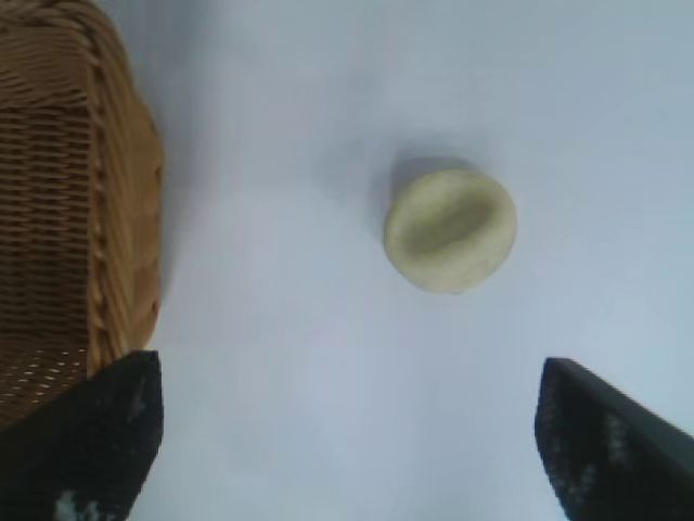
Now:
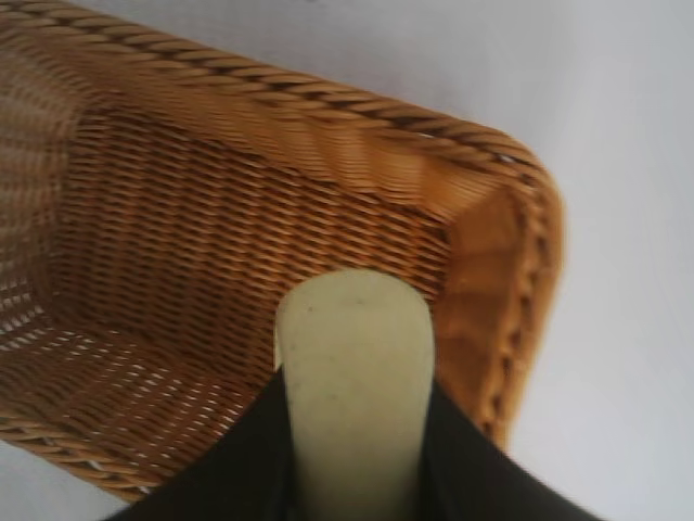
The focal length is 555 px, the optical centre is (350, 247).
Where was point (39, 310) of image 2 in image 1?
out of view
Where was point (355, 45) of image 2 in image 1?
out of view
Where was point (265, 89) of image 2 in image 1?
out of view
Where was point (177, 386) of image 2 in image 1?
out of view
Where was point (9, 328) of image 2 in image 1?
out of view
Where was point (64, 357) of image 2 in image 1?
out of view
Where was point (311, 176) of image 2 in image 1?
out of view
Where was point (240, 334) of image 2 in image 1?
out of view
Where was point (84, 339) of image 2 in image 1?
out of view
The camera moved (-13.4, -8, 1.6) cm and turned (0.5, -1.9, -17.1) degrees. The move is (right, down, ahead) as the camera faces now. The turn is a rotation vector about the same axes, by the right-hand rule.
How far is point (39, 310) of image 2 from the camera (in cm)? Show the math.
Same point in image 1: out of view, so can't triangulate
Depth ≈ 31.4 cm
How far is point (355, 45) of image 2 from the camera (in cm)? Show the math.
Same point in image 1: out of view, so can't triangulate
Depth ≈ 28.4 cm
